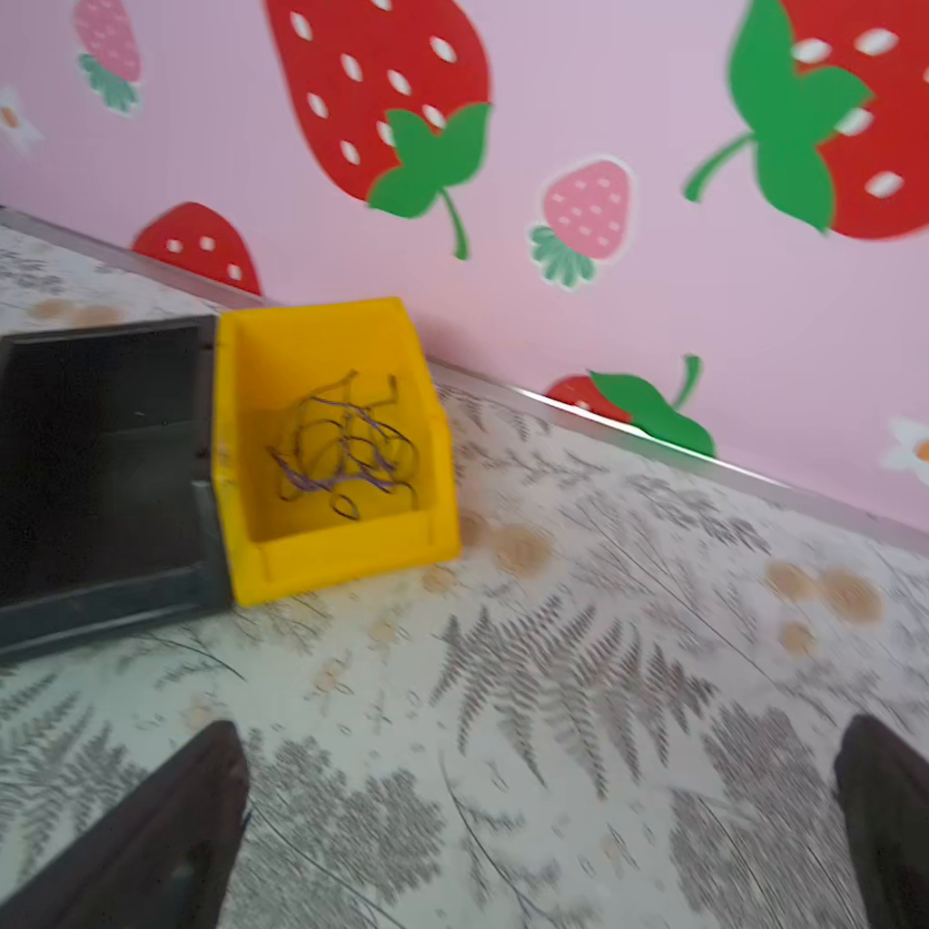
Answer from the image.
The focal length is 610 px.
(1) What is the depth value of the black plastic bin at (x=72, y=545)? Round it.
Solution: 36 cm.
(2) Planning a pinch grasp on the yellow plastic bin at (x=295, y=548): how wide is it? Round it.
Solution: 12 cm.
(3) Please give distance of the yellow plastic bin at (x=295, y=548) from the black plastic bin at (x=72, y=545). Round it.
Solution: 15 cm.
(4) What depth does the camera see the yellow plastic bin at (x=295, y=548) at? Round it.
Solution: 33 cm.
